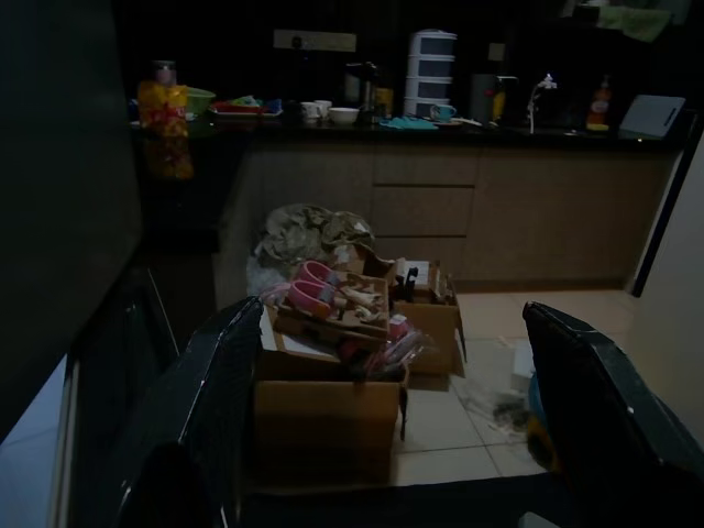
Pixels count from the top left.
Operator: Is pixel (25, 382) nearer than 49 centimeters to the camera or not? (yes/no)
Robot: yes
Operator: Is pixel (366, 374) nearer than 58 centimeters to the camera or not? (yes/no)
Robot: no
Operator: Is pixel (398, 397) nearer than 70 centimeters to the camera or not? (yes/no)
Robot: no
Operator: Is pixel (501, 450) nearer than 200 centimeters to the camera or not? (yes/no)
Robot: yes
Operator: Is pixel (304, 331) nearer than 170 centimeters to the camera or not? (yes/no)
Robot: yes
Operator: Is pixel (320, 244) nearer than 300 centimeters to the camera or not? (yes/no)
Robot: yes
